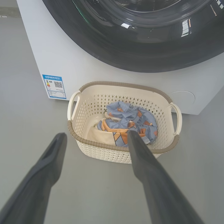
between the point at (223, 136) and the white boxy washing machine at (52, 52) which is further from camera The point at (223, 136).
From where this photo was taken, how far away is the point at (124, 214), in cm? Roughly 38.1 cm.
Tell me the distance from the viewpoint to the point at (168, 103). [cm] Roughly 44.8 cm.
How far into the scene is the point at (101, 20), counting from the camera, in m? Roughly 0.325 m.
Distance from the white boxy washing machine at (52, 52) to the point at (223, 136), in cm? Roughly 61.5 cm.
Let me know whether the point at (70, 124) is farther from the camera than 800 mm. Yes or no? No.
